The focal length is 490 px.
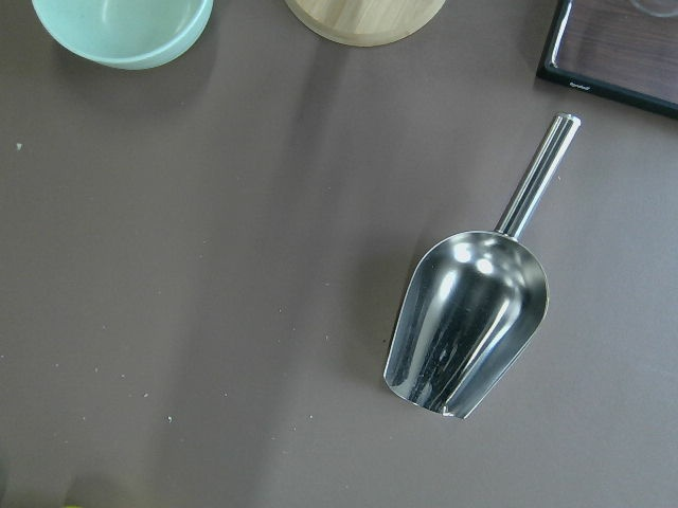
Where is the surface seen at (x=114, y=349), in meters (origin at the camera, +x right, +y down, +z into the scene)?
(-0.182, 0.079, 0.396)

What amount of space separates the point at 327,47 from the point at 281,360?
0.258 metres

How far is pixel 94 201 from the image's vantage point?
40.1cm

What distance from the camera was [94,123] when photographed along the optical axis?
0.404m

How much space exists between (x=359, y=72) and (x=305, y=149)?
0.253 feet

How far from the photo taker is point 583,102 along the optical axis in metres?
0.393

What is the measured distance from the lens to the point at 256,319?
393 millimetres

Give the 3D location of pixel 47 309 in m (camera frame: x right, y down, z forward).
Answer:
(-0.239, 0.047, 0.398)

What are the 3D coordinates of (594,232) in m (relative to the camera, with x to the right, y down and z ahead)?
(0.202, -0.016, 0.388)

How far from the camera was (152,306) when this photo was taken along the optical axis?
1.300 ft

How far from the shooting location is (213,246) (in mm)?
397

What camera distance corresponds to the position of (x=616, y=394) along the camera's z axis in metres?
0.383

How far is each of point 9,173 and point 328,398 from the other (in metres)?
0.322

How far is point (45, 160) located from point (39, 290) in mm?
107

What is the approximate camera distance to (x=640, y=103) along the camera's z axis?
0.384 metres

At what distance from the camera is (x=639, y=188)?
1.276 feet

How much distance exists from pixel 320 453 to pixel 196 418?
0.103m

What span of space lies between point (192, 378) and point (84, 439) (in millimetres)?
101
